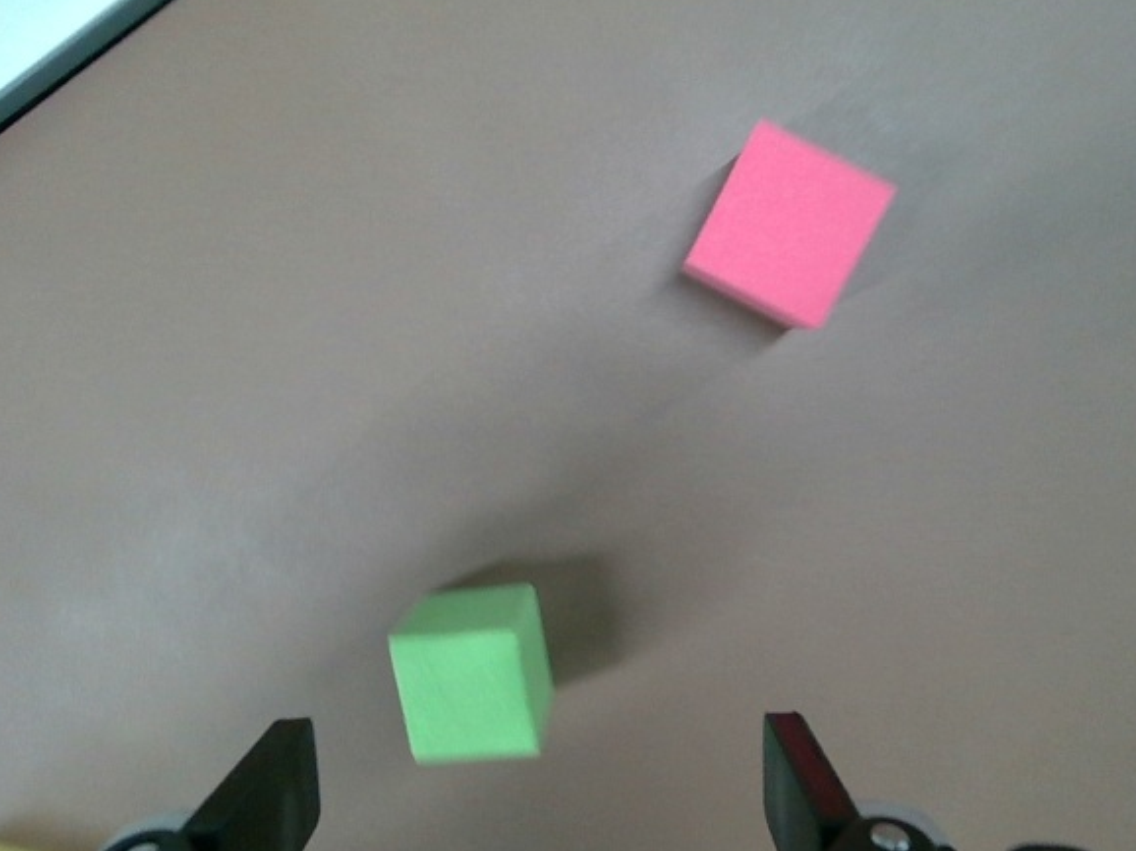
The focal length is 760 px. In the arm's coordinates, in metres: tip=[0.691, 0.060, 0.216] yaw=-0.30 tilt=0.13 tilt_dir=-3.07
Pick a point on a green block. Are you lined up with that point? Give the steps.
Green block: at (472, 671)
Spot straight below the gripper: (621, 495)
Offset right in the picture ≈ -0.062 m
Offset up in the picture ≈ -0.067 m
Picture right, in the arm's axes = (cos(yaw), sin(yaw)) = (cos(-0.30), sin(-0.30)) = (0.955, -0.296)
Picture up, in the arm's axes = (-sin(yaw), cos(yaw)) = (0.296, 0.955)
Move = offset right × picture right + offset up × picture up = -0.062 × (0.955, -0.296) + (-0.067) × (0.296, 0.955) = (-0.079, -0.046) m
Target = tip + move = (0.691, 0.060) + (-0.079, -0.046) = (0.612, 0.014) m
Distance to move = √((-0.079)² + (-0.046)²) = 0.091 m
Lined up (within 0.02 m)? 0.091 ≥ 0.02, so no
